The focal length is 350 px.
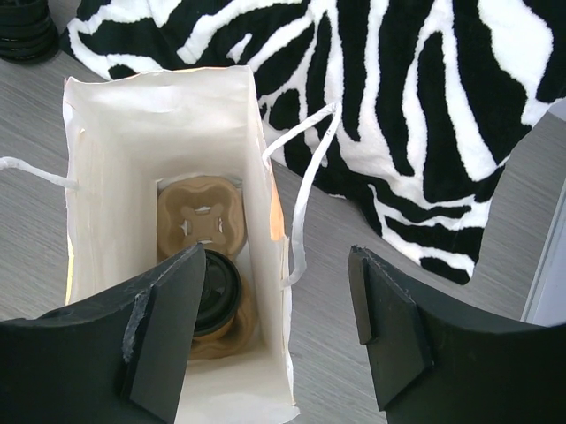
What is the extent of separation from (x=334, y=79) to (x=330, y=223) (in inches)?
7.80

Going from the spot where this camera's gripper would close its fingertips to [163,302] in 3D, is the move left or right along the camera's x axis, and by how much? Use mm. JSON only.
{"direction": "left", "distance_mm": 32}

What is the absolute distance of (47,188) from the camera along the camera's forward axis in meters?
0.451

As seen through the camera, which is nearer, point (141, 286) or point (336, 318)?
point (141, 286)

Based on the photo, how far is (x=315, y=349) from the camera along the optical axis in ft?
1.480

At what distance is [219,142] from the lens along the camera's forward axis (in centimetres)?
32.1

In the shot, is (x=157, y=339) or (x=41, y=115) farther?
(x=41, y=115)

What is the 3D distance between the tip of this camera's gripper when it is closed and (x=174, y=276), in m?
0.053

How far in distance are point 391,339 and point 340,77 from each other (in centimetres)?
33.5

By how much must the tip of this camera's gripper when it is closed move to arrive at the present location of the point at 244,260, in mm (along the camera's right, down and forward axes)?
(-50, 47, 313)

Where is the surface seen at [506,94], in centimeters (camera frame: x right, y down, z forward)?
(24.2, -12.8, 37.3)

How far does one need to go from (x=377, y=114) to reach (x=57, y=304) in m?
0.444

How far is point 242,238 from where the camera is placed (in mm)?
437

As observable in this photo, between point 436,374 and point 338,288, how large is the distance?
16.24 inches

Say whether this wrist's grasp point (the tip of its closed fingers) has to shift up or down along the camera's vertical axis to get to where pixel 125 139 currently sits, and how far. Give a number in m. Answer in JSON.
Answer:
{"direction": "up", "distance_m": 0.077}

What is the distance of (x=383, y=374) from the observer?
0.347ft

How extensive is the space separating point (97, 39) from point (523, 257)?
69.4 centimetres

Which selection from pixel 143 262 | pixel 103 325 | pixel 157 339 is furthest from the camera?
pixel 143 262

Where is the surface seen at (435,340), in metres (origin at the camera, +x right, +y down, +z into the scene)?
(0.031, 0.026, 0.070)

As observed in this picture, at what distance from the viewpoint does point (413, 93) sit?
0.373 meters

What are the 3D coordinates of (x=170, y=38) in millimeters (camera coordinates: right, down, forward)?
(-139, -212, 419)

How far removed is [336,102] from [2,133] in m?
0.443

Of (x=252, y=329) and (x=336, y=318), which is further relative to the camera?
(x=336, y=318)

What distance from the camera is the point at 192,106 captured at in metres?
0.256

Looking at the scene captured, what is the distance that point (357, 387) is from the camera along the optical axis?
0.448 meters

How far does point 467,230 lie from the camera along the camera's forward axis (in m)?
0.505

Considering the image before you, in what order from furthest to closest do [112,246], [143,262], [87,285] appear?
[143,262] > [112,246] > [87,285]
